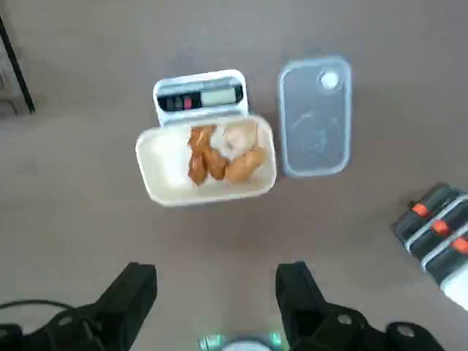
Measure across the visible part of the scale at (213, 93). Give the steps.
Actual size ≈ 14.9 cm
Edges: (154, 103), (245, 91)
Size in pixels = √((245 - 154)² + (103 - 91)²) = 92 px
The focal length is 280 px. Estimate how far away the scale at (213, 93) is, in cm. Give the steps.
Depth = focal length · actual size / size in pixels = 280 · 14.9 / 92 = 45.3 cm
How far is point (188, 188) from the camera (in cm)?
47.3
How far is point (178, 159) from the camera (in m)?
0.471
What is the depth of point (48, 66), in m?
0.461
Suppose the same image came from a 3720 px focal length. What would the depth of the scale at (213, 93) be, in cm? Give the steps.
Depth = focal length · actual size / size in pixels = 3720 · 14.9 / 92 = 602.5 cm
